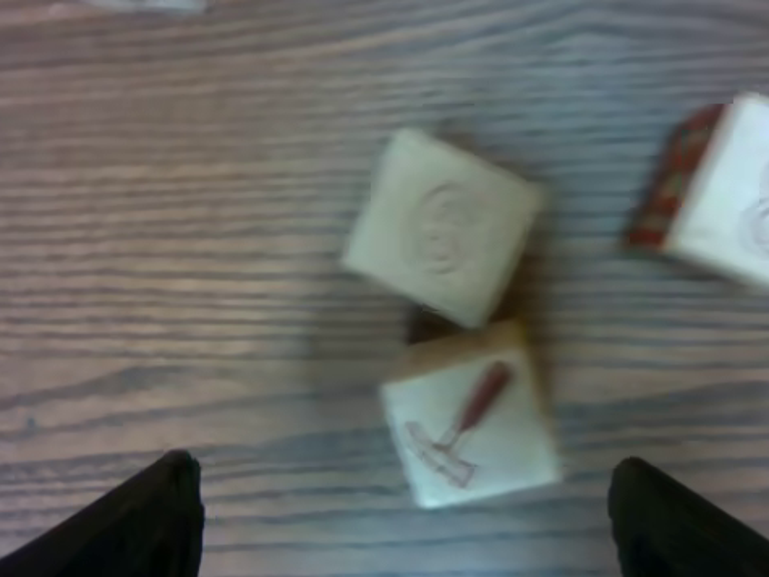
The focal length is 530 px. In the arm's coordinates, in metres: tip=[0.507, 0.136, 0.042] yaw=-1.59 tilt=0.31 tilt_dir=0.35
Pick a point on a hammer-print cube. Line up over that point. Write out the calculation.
Hammer-print cube: at (467, 415)
Going straight down, the gripper lands at: (425, 448)
Gap right in the image ~ 0.009 m
Gap up in the image ~ 0.008 m
Image right, in the arm's axes = (cos(yaw), sin(yaw)) = (cos(-1.59), sin(-1.59)) = (-0.019, -1.000)
Image up, in the arm's axes = (-sin(yaw), cos(yaw)) = (1.000, -0.019)
Move = gap right * image right + gap up * image up = 0.009 * (-0.019, -1.000) + 0.008 * (1.000, -0.019) = (0.008, -0.009) m
Target = tip + move = (0.507, 0.136) + (0.008, -0.009) = (0.515, 0.127) m
Distance to move = sqrt(0.008**2 + (-0.009)**2) = 0.012 m
Lined up already (within 0.02 m)? 0.012 < 0.02, so yes
